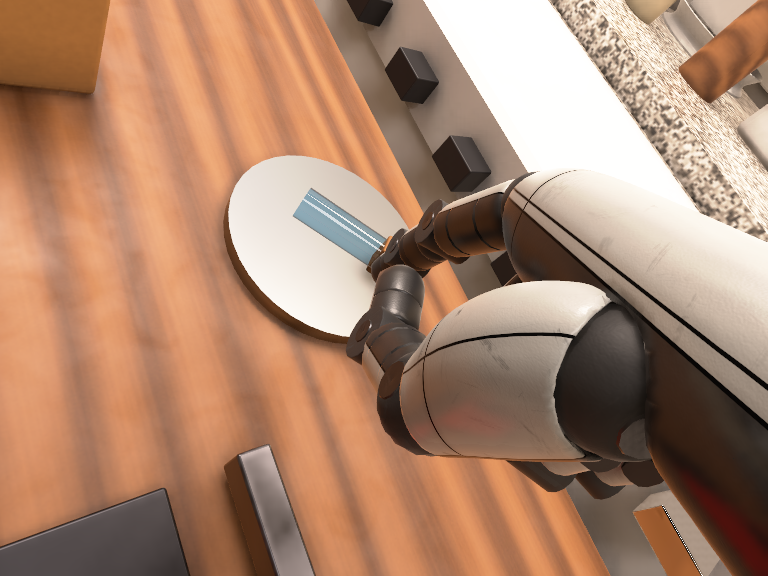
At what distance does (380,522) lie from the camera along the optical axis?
0.322m

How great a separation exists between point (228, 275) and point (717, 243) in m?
0.308

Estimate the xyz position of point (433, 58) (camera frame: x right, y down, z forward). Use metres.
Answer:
(0.057, -0.265, 0.592)

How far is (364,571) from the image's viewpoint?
0.990ft

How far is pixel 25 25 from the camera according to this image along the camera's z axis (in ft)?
0.995

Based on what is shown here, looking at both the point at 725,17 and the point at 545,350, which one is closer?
the point at 545,350

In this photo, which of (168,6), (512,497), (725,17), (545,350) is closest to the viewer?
(545,350)

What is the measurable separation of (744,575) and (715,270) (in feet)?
0.154

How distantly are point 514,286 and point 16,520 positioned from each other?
24.8 centimetres

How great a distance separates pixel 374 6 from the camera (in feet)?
2.034

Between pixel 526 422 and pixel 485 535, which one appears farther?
pixel 485 535

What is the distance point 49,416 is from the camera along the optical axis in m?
0.256

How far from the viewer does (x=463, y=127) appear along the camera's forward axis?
0.571m

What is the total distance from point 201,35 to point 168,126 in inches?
5.01

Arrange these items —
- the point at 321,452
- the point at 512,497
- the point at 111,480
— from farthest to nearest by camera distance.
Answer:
the point at 512,497
the point at 321,452
the point at 111,480

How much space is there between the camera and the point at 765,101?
1.340 m

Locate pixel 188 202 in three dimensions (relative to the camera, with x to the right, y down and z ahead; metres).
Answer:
(-0.139, -0.061, 0.364)

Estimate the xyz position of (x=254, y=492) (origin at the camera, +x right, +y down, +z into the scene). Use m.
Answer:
(-0.066, 0.104, 0.261)

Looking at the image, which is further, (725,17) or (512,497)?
(725,17)

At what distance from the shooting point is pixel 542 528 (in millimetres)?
390

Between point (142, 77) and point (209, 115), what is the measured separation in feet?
0.180

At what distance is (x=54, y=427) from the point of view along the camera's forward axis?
255 millimetres

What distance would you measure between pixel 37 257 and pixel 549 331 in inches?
11.75
